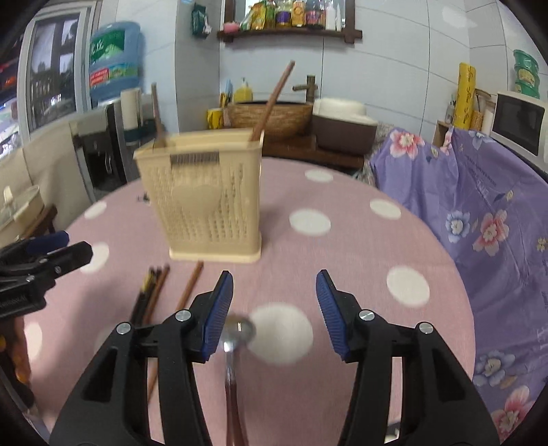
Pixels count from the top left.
(1) What's the range from the camera to the metal spoon near 236,331?
Options: 12 cm | 8 cm | 31 cm | 20 cm
Solution: 20 cm
(2) I want to know how far pixel 364,237 is from the camera.
Options: 20 cm | 52 cm | 32 cm
Solution: 32 cm
(3) Estimate the distance that separates the metal spoon near 236,331 and pixel 285,361.
Options: 2 cm | 6 cm | 4 cm
Solution: 6 cm
